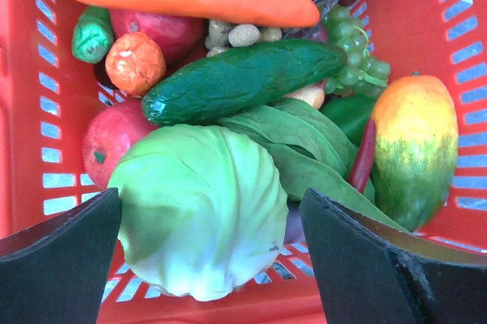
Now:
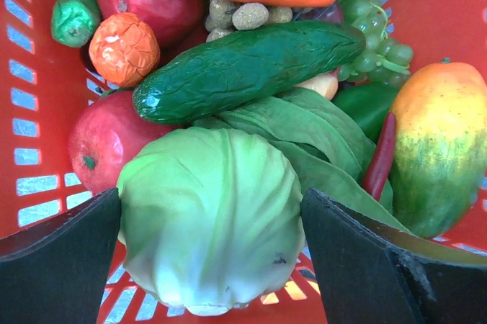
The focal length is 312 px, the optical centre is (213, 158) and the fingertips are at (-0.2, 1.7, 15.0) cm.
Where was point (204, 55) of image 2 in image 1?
[204, 67]
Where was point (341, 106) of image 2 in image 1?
[328, 115]
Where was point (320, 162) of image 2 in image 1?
[310, 160]
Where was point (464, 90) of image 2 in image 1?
[430, 98]
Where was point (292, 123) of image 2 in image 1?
[283, 128]
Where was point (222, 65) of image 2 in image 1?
[220, 75]
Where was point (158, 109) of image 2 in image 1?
[164, 113]
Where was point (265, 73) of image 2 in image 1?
[257, 83]
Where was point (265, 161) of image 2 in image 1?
[259, 159]
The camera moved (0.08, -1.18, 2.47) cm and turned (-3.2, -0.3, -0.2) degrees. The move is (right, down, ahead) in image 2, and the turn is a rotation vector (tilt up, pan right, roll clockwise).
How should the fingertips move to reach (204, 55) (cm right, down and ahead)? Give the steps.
Same point in image 1: (204, 67)
Lens distortion: small
With the camera's turn undone = (204, 67) rotated by (3.2, 0.3, 0.2) degrees = (206, 48)
Shift in y = 48 − 55 = -7 px, too small to triangulate
Depth by eye ≈ 17.9 cm
Right of the camera = (x − centre x) × depth ÷ focal length = (204 − 213) × 17.9 ÷ 312 = -0.5 cm
Down from the camera = (y − centre y) × depth ÷ focal length = (55 − 158) × 17.9 ÷ 312 = -5.9 cm
From the fingertips = (right, down, depth) − fingertips = (-0.5, -5.9, 17.9) − (-0.2, 1.7, 15.0) = (-0.3, -7.6, 2.9) cm
Would closing now pinch that exact spot? no
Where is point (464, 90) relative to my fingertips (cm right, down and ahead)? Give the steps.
Same point in image 1: (430, 98)
Lens distortion: small
With the camera's turn undone = (430, 98) rotated by (3.2, 0.3, 0.2) degrees = (435, 80)
Shift in x = 435 − 464 = -29 px
Pixels from centre = 435 − 213 = 222 px
Depth = (focal length × move right − pixels from centre × move ahead) ÷ shift = (312 × 0.08 − 222 × 2.47) ÷ (-29) = (24.96 − 548.34) ÷ (-29) = -523.38 ÷ (-29) = 18.0 cm
Right of the camera = (x − centre x) × depth ÷ focal length = (464 − 213) × 18.0 ÷ 312 = 14.5 cm
Down from the camera = (y − centre y) × depth ÷ focal length = (90 − 158) × 18.0 ÷ 312 = -3.9 cm
From the fingertips = (right, down, depth) − fingertips = (14.5, -3.9, 18.0) − (-0.2, 1.7, 15.0) = (14.7, -5.6, 3.0) cm
Would closing now pinch that exact spot? no
